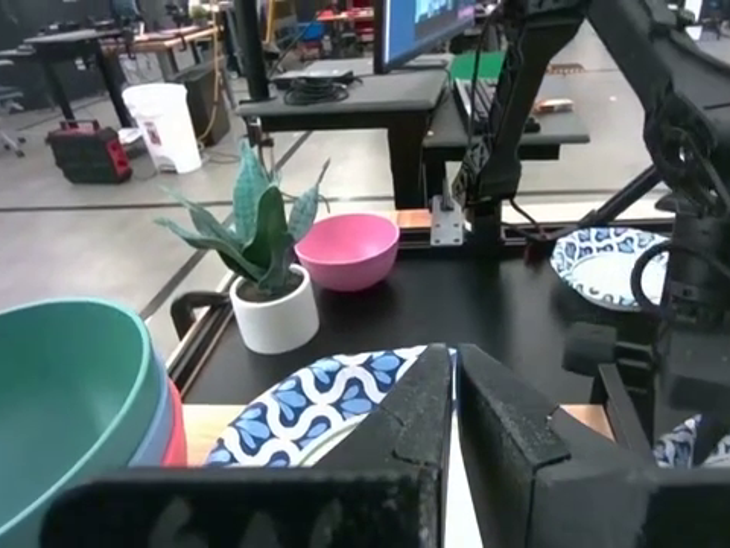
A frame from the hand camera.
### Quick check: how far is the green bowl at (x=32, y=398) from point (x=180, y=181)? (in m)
roughly 3.76m

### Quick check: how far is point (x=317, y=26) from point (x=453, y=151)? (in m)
roughly 5.34m

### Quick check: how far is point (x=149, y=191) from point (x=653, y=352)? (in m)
roughly 3.78m

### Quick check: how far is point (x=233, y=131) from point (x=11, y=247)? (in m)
roughly 2.15m

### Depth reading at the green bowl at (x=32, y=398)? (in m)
roughly 0.27m

